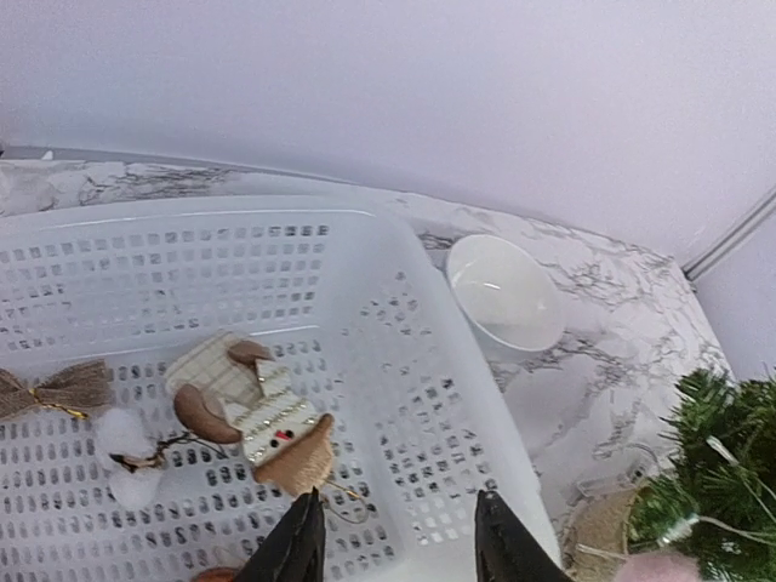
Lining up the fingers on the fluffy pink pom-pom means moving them 145 mm to the right and 116 mm down.
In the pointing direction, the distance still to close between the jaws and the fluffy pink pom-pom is 24 mm.
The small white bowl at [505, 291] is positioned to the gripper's right.
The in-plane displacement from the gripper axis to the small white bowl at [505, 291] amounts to 100 mm to the right and 62 mm down.
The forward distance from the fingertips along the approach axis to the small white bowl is 281 mm.
